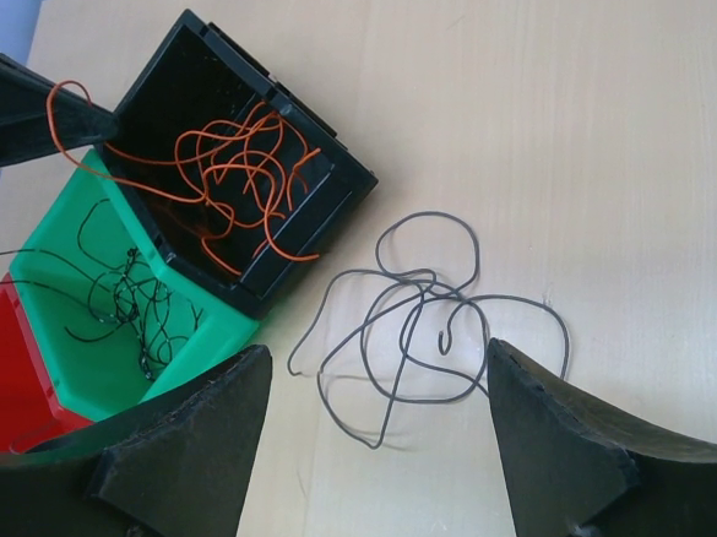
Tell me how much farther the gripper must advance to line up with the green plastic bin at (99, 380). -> roughly 8.7 cm
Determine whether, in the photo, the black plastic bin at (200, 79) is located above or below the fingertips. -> above
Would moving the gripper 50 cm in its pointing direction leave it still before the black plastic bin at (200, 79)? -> no
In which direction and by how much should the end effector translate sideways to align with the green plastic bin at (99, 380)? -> left 19.9 cm
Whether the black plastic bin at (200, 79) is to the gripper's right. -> no
